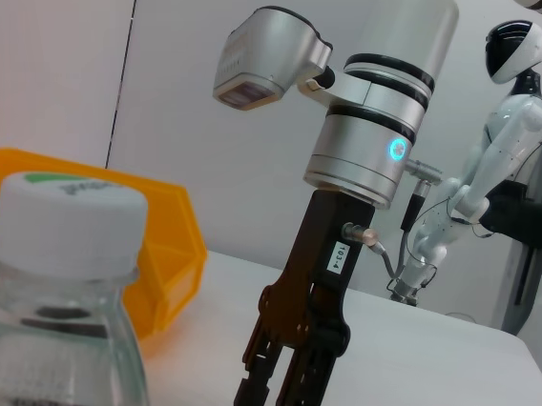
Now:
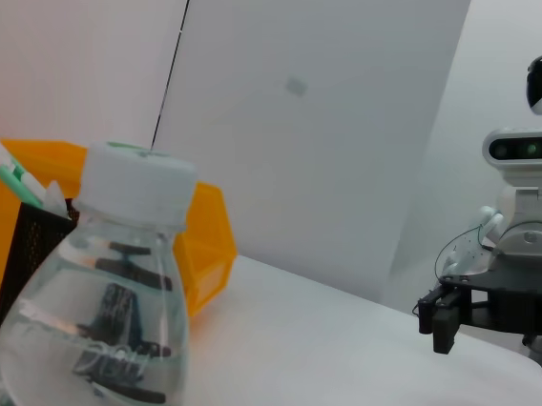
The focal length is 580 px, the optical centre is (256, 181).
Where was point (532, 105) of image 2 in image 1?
[492, 74]
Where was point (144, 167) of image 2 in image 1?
[74, 209]
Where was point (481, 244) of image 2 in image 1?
[450, 216]
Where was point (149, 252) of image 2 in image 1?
[89, 314]
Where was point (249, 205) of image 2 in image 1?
[217, 199]
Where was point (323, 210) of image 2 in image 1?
[293, 198]
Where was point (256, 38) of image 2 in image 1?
[211, 24]
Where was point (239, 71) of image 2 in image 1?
[197, 60]
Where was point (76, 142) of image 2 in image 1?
[26, 147]
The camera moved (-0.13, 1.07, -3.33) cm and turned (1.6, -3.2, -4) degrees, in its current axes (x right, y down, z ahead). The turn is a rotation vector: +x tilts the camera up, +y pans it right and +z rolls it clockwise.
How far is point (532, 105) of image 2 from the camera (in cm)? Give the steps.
Same point in image 1: (492, 74)
Lens distortion: small
Without the rotation = (492, 74) rotated by (-1.6, 3.2, 4) degrees = (536, 106)
Disparity in x = 536 - 532 = 4 px, too small to triangulate
Depth: about 192.1 cm
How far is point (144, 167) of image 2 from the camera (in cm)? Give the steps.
Same point in image 1: (74, 209)
Lens distortion: small
Without the rotation = (74, 209) rotated by (-1.6, 3.2, 4) degrees = (107, 213)
Disparity in y = 213 - 167 = 46 px
Pixels from centre = 213 - 181 = 32 px
Depth = (focal length * move down - pixels from centre * move ahead) / disparity = (580 * 1.07 - 32 * (-3.33)) / 46 = (620.6 - (-106.56)) / 46 = 727.16 / 46 = 15.8 cm
